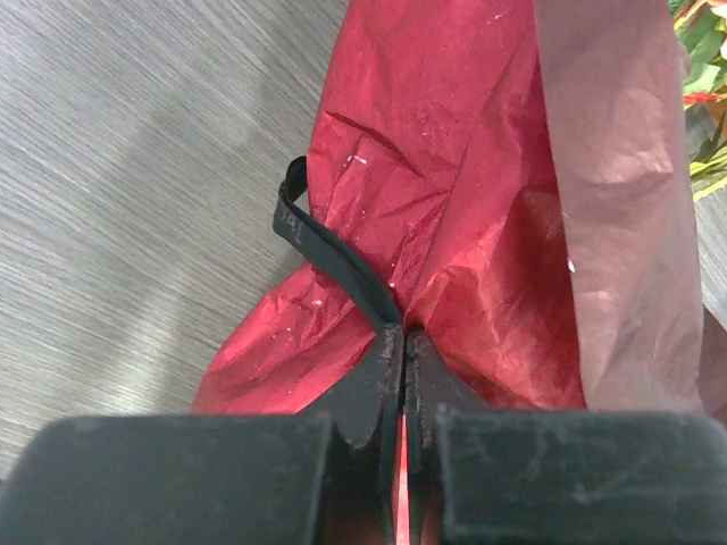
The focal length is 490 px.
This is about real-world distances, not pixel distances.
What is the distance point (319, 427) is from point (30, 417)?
0.984 feet

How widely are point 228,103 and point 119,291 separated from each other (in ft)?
0.373

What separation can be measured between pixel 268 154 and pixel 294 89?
38mm

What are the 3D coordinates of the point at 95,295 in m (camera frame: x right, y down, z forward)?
(-0.138, 0.012, 0.267)

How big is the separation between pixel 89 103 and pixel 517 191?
0.211 metres

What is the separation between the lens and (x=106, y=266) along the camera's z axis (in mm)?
265

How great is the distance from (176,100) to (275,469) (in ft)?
0.842

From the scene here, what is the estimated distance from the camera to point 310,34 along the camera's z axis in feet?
0.863

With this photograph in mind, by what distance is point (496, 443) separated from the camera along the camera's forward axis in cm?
3.2

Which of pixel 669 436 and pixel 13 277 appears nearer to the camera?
pixel 669 436

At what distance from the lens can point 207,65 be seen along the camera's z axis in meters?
0.252

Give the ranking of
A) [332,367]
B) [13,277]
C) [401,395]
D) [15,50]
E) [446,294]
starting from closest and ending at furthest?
[401,395], [446,294], [332,367], [15,50], [13,277]

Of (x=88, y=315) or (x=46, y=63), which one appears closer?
(x=46, y=63)

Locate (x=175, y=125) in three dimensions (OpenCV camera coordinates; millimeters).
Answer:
(-94, -74, 256)

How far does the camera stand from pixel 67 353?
271mm

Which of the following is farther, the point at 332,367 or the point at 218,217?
the point at 218,217

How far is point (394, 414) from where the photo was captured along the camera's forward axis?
8.6cm

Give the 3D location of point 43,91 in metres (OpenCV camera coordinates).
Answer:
(-0.144, -0.082, 0.236)

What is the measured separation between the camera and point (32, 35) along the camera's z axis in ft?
0.752

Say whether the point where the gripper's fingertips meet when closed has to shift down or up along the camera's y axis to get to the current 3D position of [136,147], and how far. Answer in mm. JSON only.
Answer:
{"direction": "up", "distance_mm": 81}

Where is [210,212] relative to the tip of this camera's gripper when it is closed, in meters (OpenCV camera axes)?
(-0.093, -0.051, 0.125)

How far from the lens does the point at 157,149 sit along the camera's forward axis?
0.841 feet

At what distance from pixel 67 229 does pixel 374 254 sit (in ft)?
0.575

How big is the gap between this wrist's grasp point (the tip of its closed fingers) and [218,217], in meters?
0.162

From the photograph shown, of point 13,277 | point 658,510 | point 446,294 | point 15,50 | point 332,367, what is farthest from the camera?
point 13,277

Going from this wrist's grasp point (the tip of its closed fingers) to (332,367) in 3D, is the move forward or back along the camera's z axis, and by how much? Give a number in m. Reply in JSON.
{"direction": "forward", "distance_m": 0.030}

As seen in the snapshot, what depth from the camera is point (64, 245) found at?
0.256 metres
